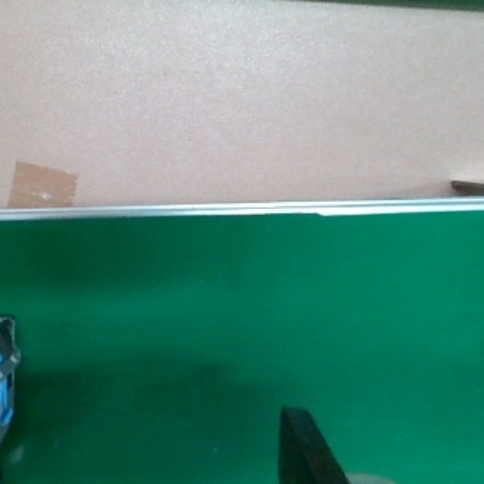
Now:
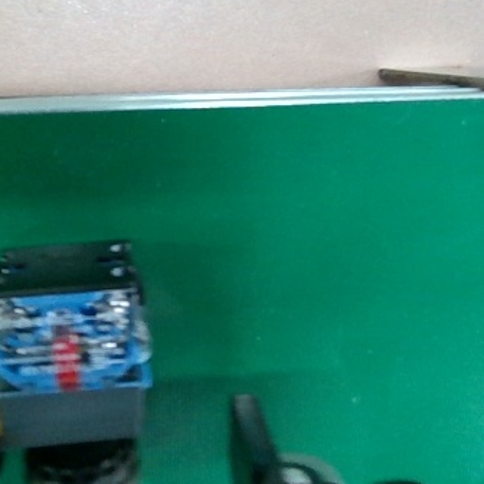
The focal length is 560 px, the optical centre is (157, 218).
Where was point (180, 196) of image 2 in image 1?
[310, 274]
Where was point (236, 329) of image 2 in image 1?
[351, 377]
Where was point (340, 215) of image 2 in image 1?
[429, 291]
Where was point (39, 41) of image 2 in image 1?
[188, 161]
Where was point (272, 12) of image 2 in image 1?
[364, 139]
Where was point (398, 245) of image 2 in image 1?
[476, 315]
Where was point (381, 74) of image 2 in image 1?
[453, 184]
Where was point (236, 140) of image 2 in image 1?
[351, 235]
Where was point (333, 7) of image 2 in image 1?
[412, 135]
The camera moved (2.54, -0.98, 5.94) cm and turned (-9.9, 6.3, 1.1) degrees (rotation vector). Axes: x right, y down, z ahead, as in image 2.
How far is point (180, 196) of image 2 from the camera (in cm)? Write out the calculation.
Match in image 1: (310, 274)
Lens distortion: small
Without the rotation = (310, 274) rotated by (9.9, -6.3, -1.1) degrees = (245, 174)
Disparity in x = 245 − 180 = 65 px
Pixels from centre = 245 − 157 = 88 px
Depth = (focal length × move right − pixels from centre × move ahead) / disparity = (560 × 2.54 − 88 × 5.94) / 65 = (1422.4 − 522.72) / 65 = 899.68 / 65 = 13.8 cm
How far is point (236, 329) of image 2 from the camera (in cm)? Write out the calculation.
Match in image 1: (351, 377)
Lens distortion: small
Without the rotation = (351, 377) rotated by (9.9, -6.3, -1.1) degrees = (281, 270)
Disparity in y = 270 − 329 = -59 px
Pixels from centre = 270 − 218 = 52 px
Depth = (focal length × move down − pixels from centre × move ahead) / disparity = (560 × (-0.98) − 52 × 5.94) / (-59) = (-548.8 − 308.88) / (-59) = -857.68 / (-59) = 14.5 cm
